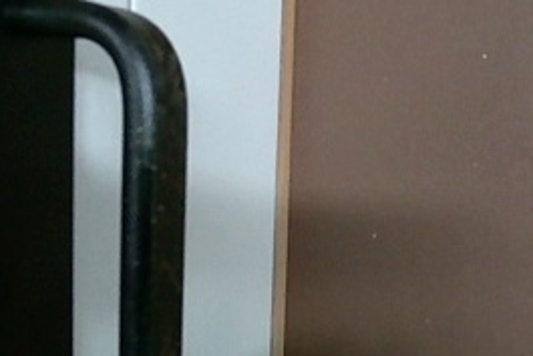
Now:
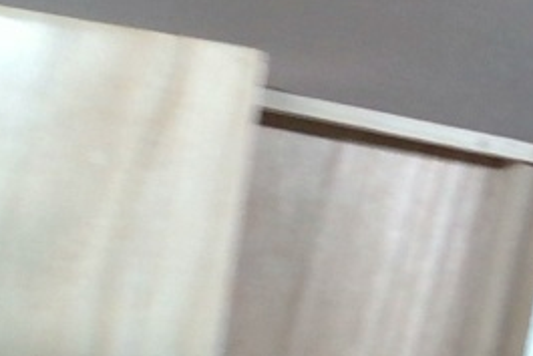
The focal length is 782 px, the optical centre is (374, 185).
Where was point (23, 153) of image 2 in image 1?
out of view
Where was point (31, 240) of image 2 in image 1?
out of view
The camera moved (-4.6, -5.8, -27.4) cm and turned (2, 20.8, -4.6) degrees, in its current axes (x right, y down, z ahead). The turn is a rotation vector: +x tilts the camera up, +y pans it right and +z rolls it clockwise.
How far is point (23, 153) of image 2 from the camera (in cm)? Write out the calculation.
Match in image 1: out of view, so can't triangulate
Depth ≈ 32.4 cm
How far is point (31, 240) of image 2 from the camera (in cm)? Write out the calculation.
Match in image 1: out of view, so can't triangulate
Depth ≈ 32.6 cm
